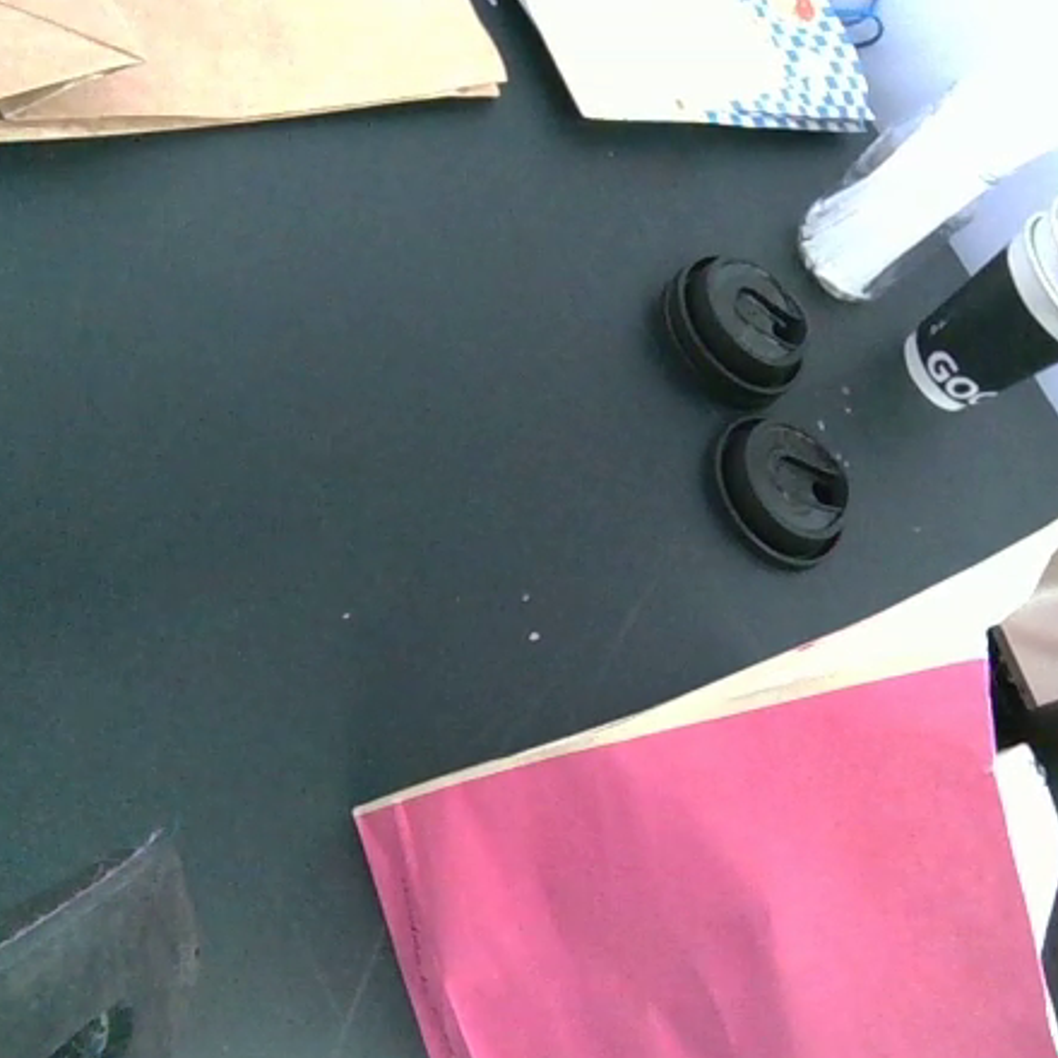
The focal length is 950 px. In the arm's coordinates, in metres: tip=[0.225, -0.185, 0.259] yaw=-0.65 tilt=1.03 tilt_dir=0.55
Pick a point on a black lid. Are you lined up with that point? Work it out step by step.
Black lid: pixel (782, 479)
Spot straight below the gripper: (200, 1008)
Offset right in the picture ≈ 0.231 m
Offset up in the picture ≈ 0.261 m
Picture right, in the arm's axes = (cos(yaw), sin(yaw)) = (cos(-0.65), sin(-0.65)) = (0.796, -0.605)
Picture up, in the arm's axes = (-sin(yaw), cos(yaw)) = (0.605, 0.796)
Move = offset right × picture right + offset up × picture up = 0.231 × (0.796, -0.605) + 0.261 × (0.605, 0.796) = (0.342, 0.068) m
New position = tip + move = (0.225, -0.185) + (0.342, 0.068) = (0.567, -0.117) m
Length of the move = √(0.342² + 0.068²) = 0.349 m
Lined up (within 0.02 m)? 0.349 ≥ 0.02, so no
